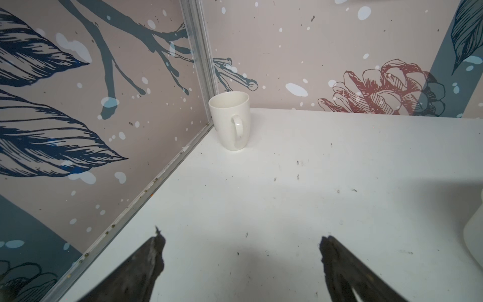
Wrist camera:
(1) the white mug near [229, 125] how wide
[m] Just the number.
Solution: 0.074
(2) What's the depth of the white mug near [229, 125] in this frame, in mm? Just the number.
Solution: 322
